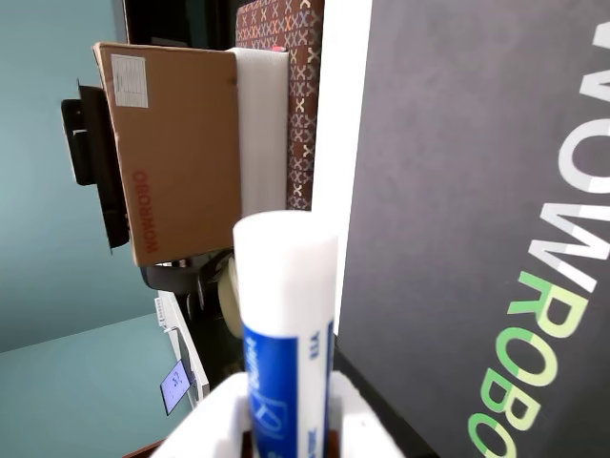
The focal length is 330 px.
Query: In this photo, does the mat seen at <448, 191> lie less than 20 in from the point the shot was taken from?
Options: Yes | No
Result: Yes
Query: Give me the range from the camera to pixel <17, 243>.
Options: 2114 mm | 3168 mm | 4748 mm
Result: 2114 mm
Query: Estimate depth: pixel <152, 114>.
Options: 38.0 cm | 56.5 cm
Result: 56.5 cm
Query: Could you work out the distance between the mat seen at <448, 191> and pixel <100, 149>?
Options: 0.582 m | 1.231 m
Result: 0.582 m
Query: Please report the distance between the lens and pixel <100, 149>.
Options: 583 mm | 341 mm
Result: 583 mm
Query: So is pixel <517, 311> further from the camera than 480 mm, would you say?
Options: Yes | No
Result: No
